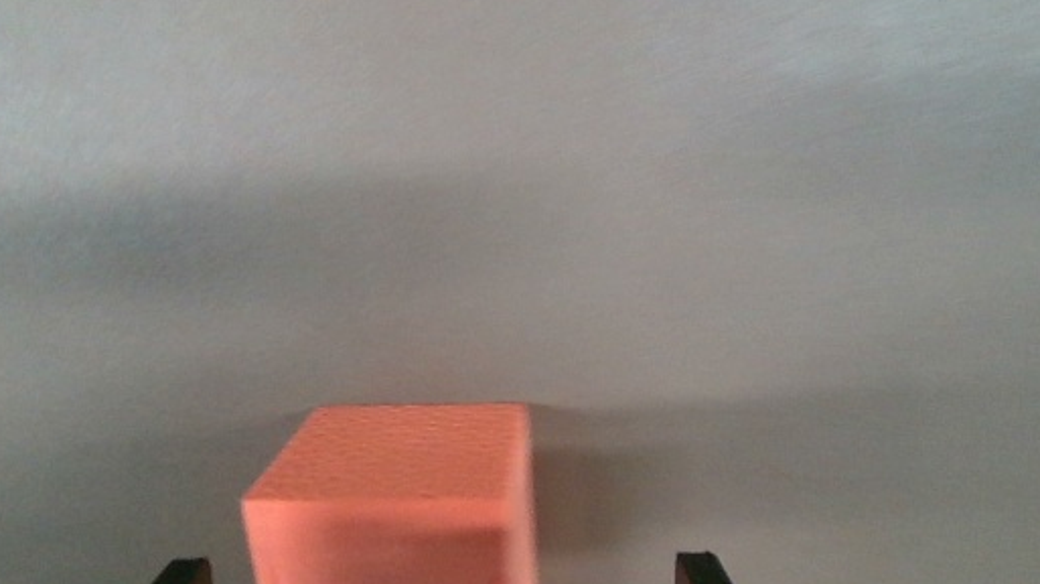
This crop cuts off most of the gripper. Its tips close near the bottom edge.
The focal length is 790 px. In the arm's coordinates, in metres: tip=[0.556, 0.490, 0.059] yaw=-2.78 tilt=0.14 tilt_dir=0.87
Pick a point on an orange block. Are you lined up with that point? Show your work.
Orange block: pixel (394, 572)
Going straight down, the gripper lands at: (446, 566)
Gap right in the image ≈ -0.010 m
Gap up in the image ≈ 0.003 m
Image right, in the arm's axes = (cos(yaw), sin(yaw)) = (cos(-2.78), sin(-2.78)) = (-0.935, -0.354)
Image up, in the arm's axes = (-sin(yaw), cos(yaw)) = (0.354, -0.935)
Move = gap right · image right + gap up · image up = -0.010 · (-0.935, -0.354) + 0.003 · (0.354, -0.935) = (0.010, 0.001) m
Goal = tip + move = (0.556, 0.490) + (0.010, 0.001) = (0.566, 0.491) m
Length of the move = √(0.010² + 0.001²) = 0.010 m
Lined up (within 0.02 m)? 0.010 < 0.02, so yes
